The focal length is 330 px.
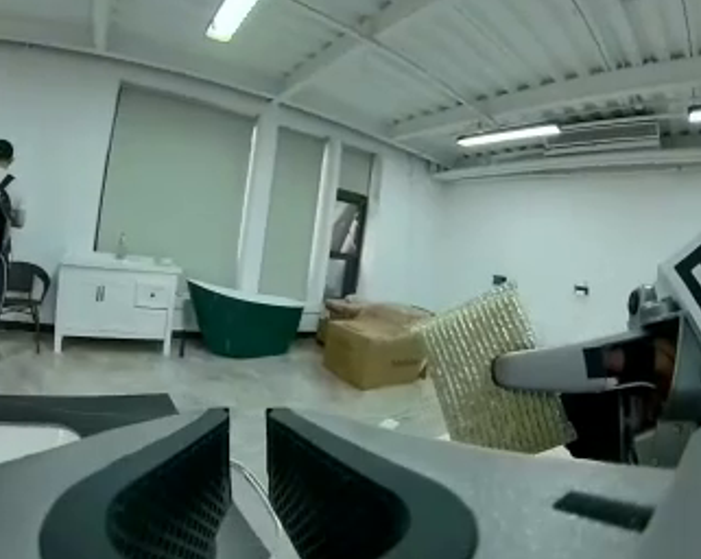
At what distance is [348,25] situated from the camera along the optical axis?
208.7 cm

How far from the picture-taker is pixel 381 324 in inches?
124.50

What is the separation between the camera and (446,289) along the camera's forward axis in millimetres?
5319

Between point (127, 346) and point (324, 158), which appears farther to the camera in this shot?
point (324, 158)

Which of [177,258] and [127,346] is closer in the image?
[127,346]

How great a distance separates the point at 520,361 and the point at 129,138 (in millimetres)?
3550

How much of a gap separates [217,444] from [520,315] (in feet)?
0.76

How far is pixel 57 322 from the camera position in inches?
76.12

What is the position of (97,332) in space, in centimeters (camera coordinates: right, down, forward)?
(-203.3, 49.7, 216.7)

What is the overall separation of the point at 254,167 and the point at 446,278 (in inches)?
133.93

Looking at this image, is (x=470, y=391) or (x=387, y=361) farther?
(x=387, y=361)

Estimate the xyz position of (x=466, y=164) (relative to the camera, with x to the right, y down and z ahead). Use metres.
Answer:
(1.868, -1.741, 5.106)

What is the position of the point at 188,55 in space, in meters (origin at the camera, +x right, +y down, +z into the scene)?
(-1.486, -2.256, 2.557)

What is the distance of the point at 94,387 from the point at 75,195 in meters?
1.83

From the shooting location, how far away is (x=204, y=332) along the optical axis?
291.7cm

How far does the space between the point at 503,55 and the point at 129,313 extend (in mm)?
3934

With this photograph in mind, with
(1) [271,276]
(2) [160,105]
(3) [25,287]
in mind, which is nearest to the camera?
(3) [25,287]

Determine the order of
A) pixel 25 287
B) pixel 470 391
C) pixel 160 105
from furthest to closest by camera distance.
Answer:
pixel 160 105 → pixel 25 287 → pixel 470 391

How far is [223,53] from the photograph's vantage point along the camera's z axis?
260.5 centimetres

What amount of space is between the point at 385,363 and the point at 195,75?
131.57 inches

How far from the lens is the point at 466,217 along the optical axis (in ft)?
16.80

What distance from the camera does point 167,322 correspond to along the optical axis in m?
2.58

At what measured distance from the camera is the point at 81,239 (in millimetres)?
2353
